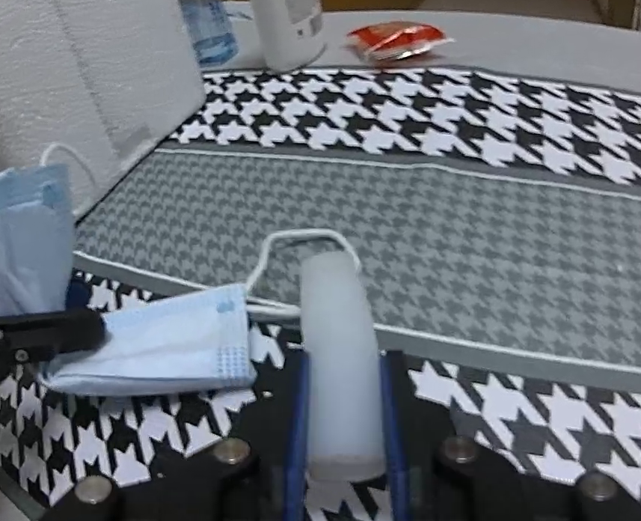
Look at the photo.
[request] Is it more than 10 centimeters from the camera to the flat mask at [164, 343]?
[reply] yes
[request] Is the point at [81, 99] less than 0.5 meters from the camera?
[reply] yes
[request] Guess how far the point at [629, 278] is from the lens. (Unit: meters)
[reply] roughly 0.166 meters
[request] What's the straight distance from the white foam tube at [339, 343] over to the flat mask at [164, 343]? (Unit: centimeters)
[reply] roughly 8.2 centimeters
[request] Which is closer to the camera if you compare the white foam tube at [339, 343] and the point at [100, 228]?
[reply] the white foam tube at [339, 343]
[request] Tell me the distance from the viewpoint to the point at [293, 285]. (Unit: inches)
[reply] roughly 8.0 inches
